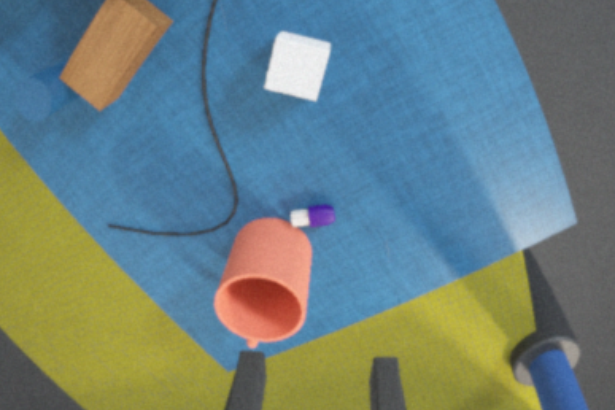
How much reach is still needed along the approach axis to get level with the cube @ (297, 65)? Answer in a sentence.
The forward distance from the fingertips along the gripper's pointing direction to the cube @ (297, 65) is 232 mm.
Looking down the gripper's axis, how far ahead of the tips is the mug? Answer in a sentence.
The fingertips would draw even with the mug after a forward move of 239 mm.
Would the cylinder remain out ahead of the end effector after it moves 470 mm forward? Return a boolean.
false
